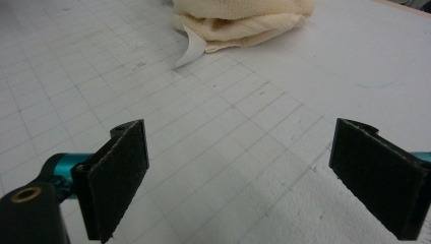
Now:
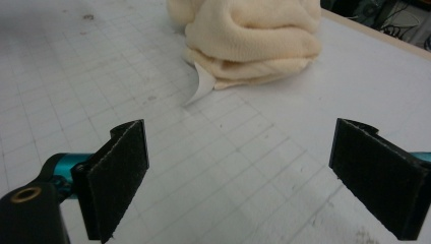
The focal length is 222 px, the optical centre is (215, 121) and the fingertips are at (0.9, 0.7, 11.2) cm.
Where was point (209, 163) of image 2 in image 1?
[205, 120]
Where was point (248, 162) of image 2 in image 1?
[245, 116]
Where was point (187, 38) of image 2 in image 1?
[175, 5]
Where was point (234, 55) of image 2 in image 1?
[223, 11]
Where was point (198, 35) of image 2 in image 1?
out of view
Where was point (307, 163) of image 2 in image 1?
[305, 113]
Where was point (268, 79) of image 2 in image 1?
[261, 40]
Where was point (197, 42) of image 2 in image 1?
[185, 4]
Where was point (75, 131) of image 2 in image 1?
[63, 99]
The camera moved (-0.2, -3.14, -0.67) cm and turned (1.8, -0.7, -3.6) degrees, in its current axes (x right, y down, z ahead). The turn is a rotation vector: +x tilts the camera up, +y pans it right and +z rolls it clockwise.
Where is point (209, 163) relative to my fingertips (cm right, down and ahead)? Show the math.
Same point in image 1: (205, 120)
Lens distortion: small
Corrected for the turn = (205, 120) rotated by (-1.8, 0.7, 3.6) degrees = (208, 126)
Shift in y = 126 − 163 = -37 px
Pixels from centre = 126 − 121 = 5 px
Depth = (focal length × move down − pixels from centre × move ahead) ÷ shift = (222 × (-3.14) − 5 × (-0.67)) ÷ (-37) = (-697.08 − (-3.35)) ÷ (-37) = -693.73 ÷ (-37) = 18.7 cm
Right of the camera = (x − centre x) × depth ÷ focal length = (209 − 215) × 18.7 ÷ 222 = -0.5 cm
Down from the camera = (y − centre y) × depth ÷ focal length = (163 − 121) × 18.7 ÷ 222 = 3.5 cm
Offset = (right, down, depth) − fingertips = (-0.5, 3.5, 18.7) − (0.9, 0.7, 11.2) = (-1.4, 2.8, 7.5) cm
Between the fingers? no
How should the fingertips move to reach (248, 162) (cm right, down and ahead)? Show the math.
Same point in image 1: (245, 116)
Lens distortion: small
Corrected for the turn = (245, 116) rotated by (-1.8, 0.7, 3.6) degrees = (248, 125)
Shift in y = 125 − 162 = -37 px
Pixels from centre = 125 − 121 = 4 px
Depth = (focal length × move down − pixels from centre × move ahead) ÷ shift = (222 × (-3.14) − 4 × (-0.67)) ÷ (-37) = (-697.08 − (-2.68)) ÷ (-37) = -694.4 ÷ (-37) = 18.8 cm
Right of the camera = (x − centre x) × depth ÷ focal length = (248 − 215) × 18.8 ÷ 222 = 2.8 cm
Down from the camera = (y − centre y) × depth ÷ focal length = (162 − 121) × 18.8 ÷ 222 = 3.5 cm
Offset = (right, down, depth) − fingertips = (2.8, 3.5, 18.8) − (0.9, 0.7, 11.2) = (1.9, 2.8, 7.6) cm
Between the fingers? no
